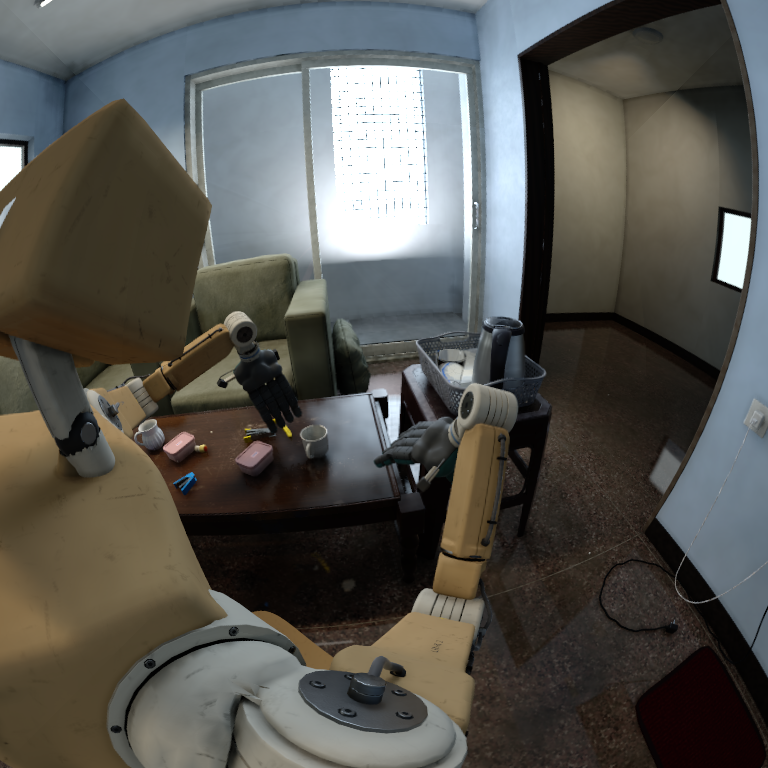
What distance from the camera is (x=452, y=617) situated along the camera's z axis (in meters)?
0.348

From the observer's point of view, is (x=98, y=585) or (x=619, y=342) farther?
(x=619, y=342)

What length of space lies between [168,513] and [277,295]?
174.1 cm

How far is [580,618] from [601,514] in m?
0.489

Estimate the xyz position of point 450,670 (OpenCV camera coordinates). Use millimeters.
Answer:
(48, 208, 177)

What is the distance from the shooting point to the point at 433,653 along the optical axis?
0.715ft

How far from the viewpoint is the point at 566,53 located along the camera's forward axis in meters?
0.926

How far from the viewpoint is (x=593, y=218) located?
106.59 inches

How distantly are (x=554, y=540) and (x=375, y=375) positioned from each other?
1546 millimetres

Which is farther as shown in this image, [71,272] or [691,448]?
[691,448]

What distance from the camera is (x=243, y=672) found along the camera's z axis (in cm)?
9.5

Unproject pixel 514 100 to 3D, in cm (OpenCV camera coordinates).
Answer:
(74.7, -162.3, 132.2)

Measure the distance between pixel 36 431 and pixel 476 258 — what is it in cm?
245.2

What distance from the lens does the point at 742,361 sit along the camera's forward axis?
1.819 feet

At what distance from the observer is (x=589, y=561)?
36.19 inches

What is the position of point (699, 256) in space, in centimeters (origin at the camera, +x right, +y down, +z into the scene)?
(287.7, -116.3, 191.5)

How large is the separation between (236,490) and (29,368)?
2.464ft

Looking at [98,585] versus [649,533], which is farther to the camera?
[649,533]

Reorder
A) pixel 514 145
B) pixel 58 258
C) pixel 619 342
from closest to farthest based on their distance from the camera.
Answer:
pixel 58 258 < pixel 514 145 < pixel 619 342

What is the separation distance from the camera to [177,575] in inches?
4.63

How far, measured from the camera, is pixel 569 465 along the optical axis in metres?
1.370

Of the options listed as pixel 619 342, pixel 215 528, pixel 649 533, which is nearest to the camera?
pixel 215 528

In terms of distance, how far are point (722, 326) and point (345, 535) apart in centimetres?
335.2
